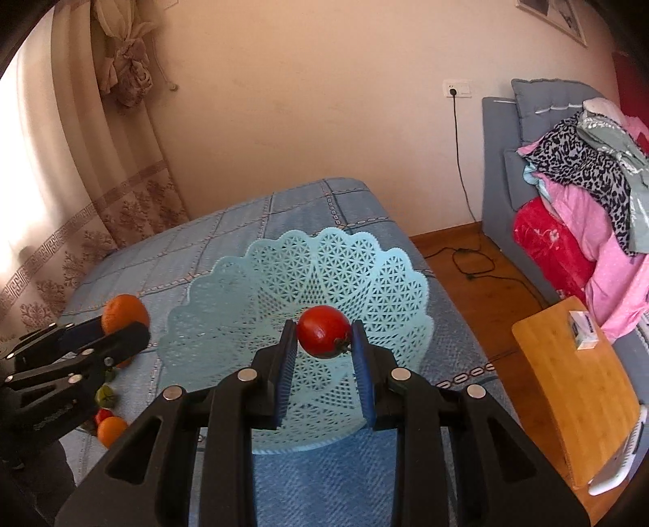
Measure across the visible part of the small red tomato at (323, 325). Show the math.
Actual size: about 2.6 cm
Edge pixels: (323, 305), (323, 358)
Apparent size = 358 - 305 = 53 px
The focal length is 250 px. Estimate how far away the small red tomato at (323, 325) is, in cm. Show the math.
Distance = focal length * actual size / apparent size = 250 * 2.6 / 53 = 12.3 cm
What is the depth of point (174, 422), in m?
0.051
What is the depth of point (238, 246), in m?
0.394
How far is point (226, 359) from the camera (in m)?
0.202
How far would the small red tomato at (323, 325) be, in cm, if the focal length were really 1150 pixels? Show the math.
Distance = focal length * actual size / apparent size = 1150 * 2.6 / 53 = 56.4 cm
